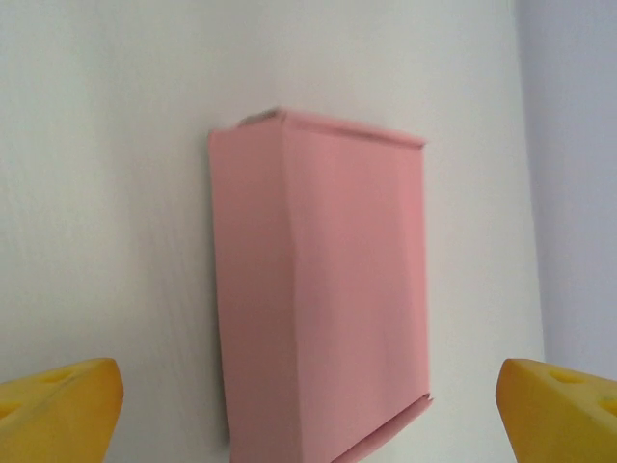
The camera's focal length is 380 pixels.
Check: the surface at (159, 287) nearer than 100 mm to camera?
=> Nope.
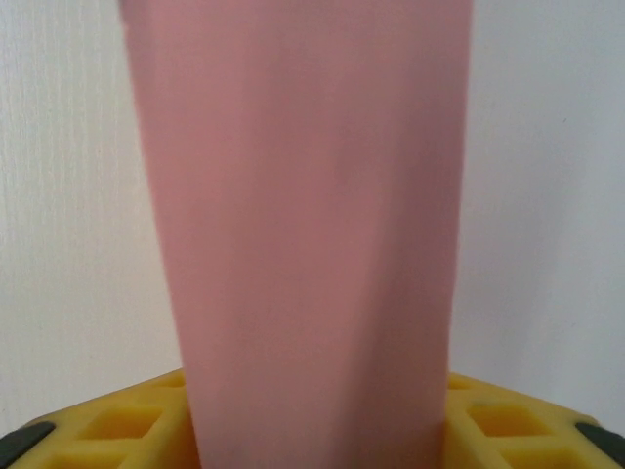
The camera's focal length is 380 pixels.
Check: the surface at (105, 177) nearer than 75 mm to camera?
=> Nope.
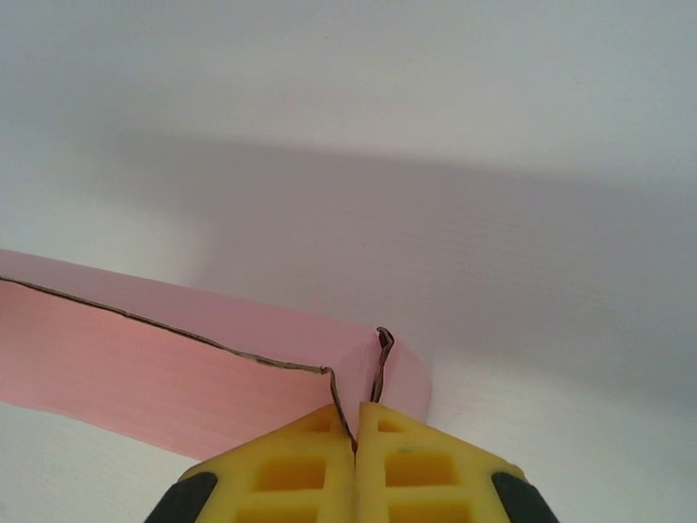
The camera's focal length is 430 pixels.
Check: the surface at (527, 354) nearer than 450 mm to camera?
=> Yep.
